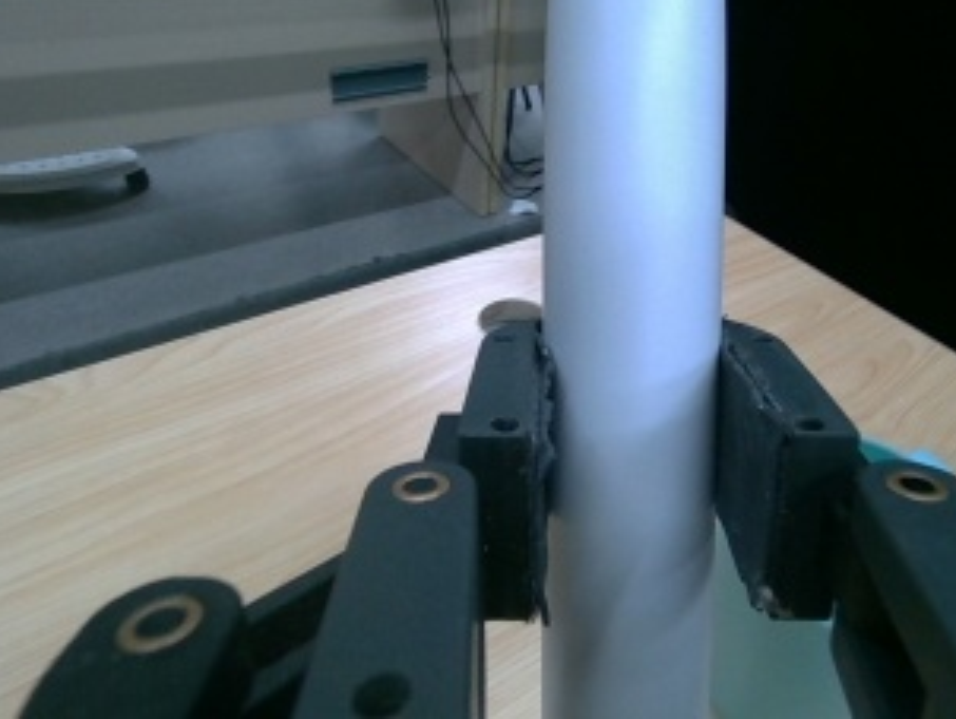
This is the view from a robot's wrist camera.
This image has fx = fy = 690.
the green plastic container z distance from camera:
234mm.
